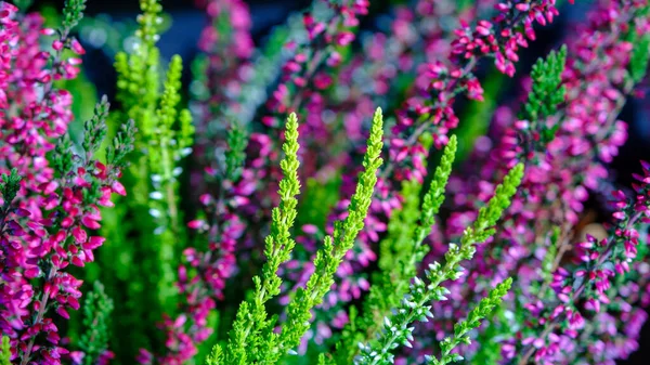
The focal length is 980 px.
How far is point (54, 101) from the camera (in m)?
0.355
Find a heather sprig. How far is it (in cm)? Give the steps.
Position in the image: (334, 245)
Opposite edges: (277, 357), (379, 108)
Apparent size = √((379 − 277)² + (357 − 108)²) = 269 px
Actual size ≈ 8.5 cm
Depth = focal length × actual size / apparent size = 980 × 8.5 / 269 = 31.0 cm
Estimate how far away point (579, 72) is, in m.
0.404
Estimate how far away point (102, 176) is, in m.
0.312
